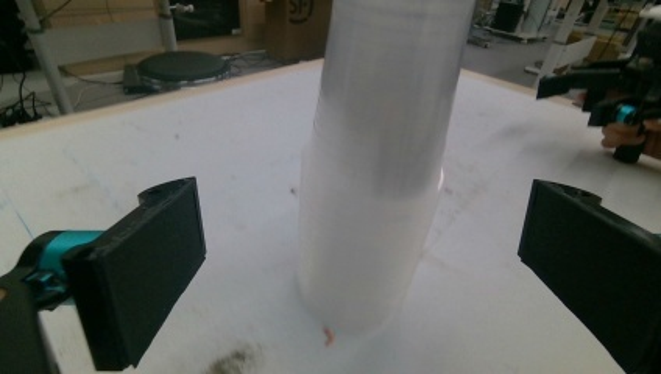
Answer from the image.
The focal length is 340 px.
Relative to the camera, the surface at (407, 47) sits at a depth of 11.5cm.
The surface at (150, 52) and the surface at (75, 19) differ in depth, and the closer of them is the surface at (75, 19).
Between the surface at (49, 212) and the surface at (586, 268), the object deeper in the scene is the surface at (49, 212).
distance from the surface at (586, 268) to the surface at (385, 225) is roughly 8.7cm
